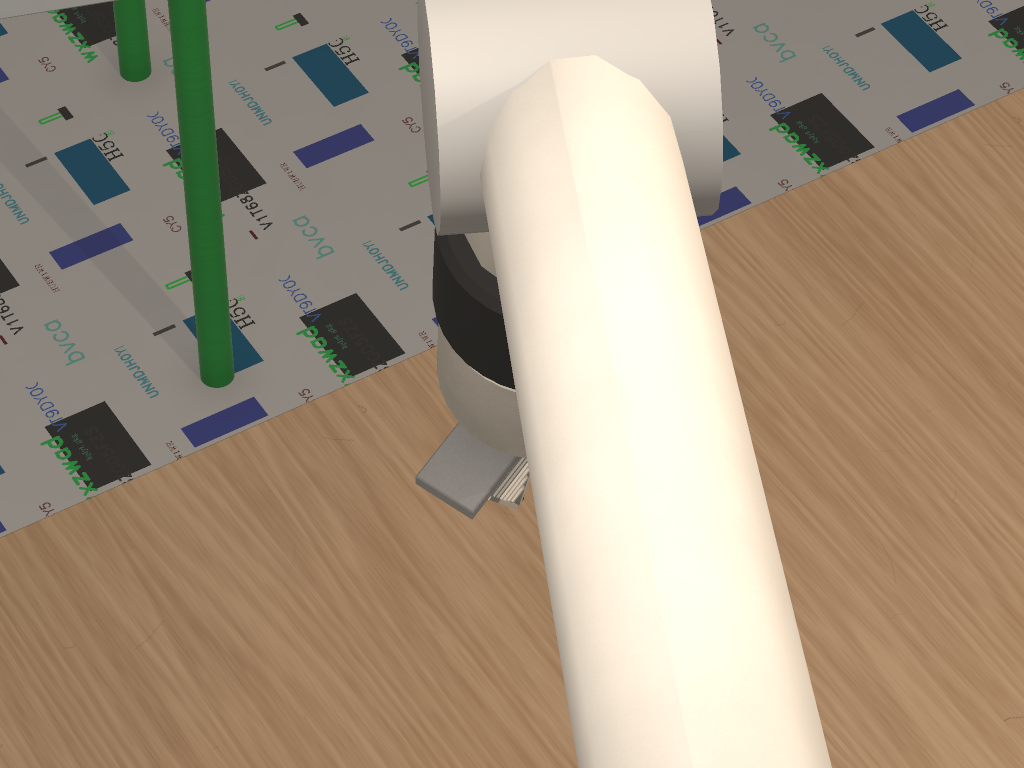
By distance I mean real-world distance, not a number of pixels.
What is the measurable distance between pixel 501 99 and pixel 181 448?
2.010 m

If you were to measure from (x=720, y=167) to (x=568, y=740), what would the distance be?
64.1 cm

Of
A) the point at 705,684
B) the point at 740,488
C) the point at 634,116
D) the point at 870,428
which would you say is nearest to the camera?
the point at 705,684

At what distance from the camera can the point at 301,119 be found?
3341 millimetres

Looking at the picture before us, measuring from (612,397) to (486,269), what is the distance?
223 mm

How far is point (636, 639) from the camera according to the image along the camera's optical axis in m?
0.891

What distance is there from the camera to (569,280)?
1008 mm

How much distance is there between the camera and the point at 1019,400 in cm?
184.5

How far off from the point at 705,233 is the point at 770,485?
171 mm

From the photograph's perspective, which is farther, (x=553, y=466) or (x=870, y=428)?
(x=870, y=428)

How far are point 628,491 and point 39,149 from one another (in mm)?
2434

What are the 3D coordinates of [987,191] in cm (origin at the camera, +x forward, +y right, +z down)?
(194.3, 24.2, -9.8)

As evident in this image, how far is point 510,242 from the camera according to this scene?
1.043m

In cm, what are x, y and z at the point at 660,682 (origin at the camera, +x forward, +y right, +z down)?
(87.6, 3.4, 6.8)

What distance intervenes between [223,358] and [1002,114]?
1.225m

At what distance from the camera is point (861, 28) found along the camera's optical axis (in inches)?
134.73

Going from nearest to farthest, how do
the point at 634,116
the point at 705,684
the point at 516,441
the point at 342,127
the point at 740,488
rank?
1. the point at 705,684
2. the point at 740,488
3. the point at 634,116
4. the point at 516,441
5. the point at 342,127

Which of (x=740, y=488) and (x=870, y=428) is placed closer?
(x=740, y=488)

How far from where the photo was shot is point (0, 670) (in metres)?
1.731

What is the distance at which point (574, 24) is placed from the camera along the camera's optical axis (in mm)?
1094

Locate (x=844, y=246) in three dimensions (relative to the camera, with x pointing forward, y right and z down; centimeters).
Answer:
(191.6, 16.7, -6.9)

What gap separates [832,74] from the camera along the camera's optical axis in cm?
338.1

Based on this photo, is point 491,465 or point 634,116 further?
point 491,465
